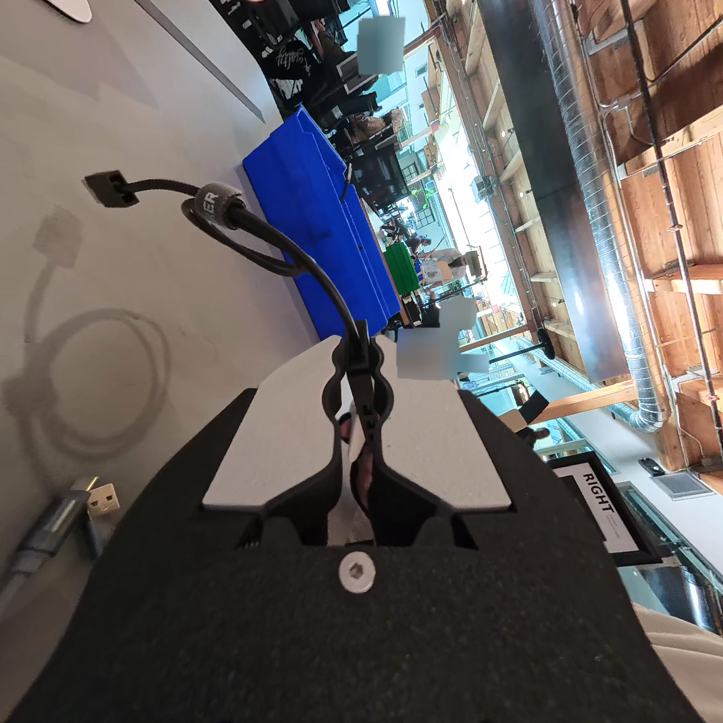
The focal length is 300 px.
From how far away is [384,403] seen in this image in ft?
0.317

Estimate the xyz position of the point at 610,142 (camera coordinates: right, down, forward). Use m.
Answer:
(2.443, -2.141, 2.971)

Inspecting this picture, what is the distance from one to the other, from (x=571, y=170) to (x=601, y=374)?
8.243 ft

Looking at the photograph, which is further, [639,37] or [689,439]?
[689,439]

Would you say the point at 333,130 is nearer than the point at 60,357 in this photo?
No

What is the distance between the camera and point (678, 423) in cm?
354.3

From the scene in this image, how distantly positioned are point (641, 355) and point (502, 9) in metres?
4.046

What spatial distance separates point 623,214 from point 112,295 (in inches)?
167.97

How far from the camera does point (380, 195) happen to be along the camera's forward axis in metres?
2.715

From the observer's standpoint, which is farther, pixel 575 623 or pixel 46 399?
pixel 46 399

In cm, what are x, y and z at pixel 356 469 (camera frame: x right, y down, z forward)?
(-0.5, 10.7, 30.1)

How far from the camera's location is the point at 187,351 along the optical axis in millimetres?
214

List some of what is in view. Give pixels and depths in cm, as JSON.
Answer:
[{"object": "blue bin", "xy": [321, 231], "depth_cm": 39.0}, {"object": "plug", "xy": [111, 188], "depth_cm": 14.6}, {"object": "grey strap", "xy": [217, 203], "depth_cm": 11.2}, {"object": "black USB hub", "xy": [360, 369], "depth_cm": 13.4}, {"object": "grey table", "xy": [137, 117], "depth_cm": 24.7}]

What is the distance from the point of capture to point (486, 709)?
3.7 centimetres

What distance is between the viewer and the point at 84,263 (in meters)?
0.169

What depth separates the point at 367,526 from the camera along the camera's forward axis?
362 mm

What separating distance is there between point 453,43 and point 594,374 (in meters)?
5.706

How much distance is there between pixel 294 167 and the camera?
1.232 feet
